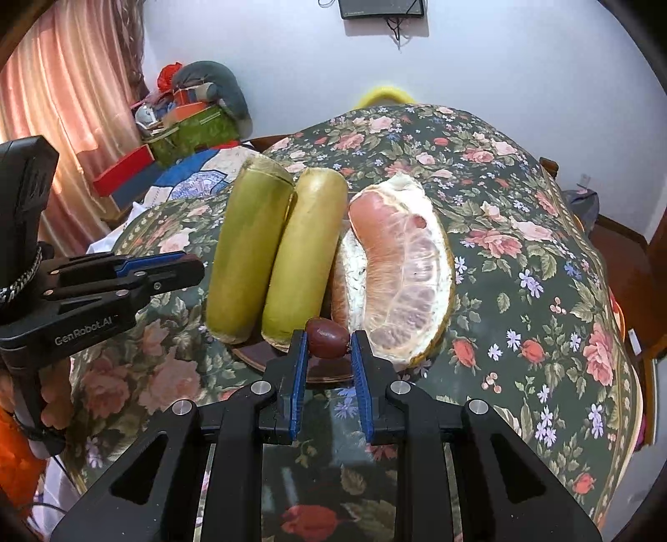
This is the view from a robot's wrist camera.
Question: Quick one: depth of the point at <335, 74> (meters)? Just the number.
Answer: 1.059

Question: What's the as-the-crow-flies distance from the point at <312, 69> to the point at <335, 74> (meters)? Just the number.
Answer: 0.133

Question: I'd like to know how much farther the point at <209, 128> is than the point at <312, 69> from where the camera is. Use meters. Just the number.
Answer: 0.192

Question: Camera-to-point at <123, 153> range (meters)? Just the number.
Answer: 1.128

